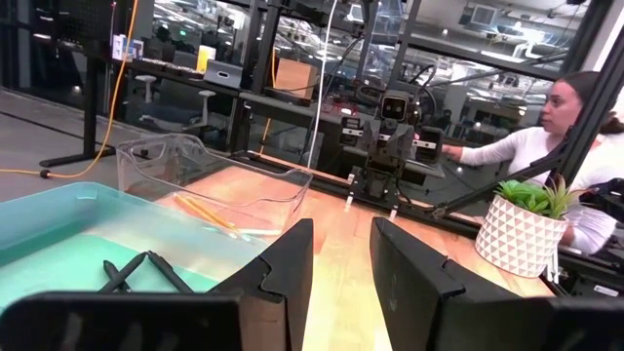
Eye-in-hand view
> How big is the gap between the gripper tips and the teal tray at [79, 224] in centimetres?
40.7 cm
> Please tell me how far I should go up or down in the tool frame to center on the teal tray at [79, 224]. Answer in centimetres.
down: 12.8 cm
